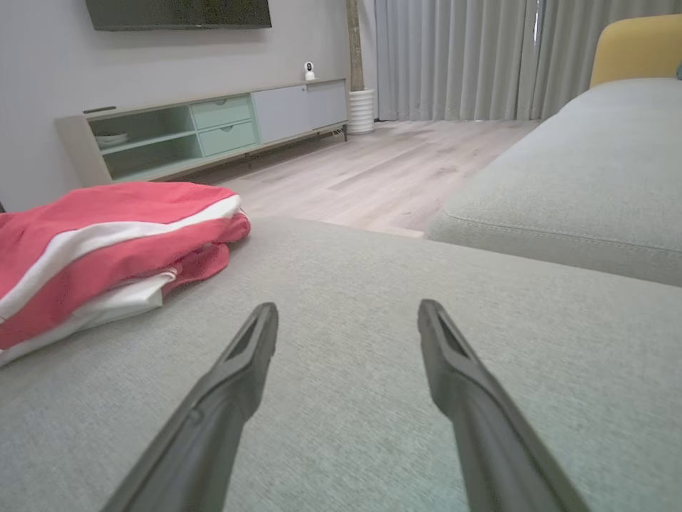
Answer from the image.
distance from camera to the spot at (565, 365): 7.1 inches
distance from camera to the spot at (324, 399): 7.1 inches
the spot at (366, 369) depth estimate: 7.7 inches
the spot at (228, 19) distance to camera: 92.7 inches
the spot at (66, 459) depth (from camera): 6.7 inches
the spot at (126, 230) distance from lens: 11.5 inches
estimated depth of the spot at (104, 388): 8.4 inches
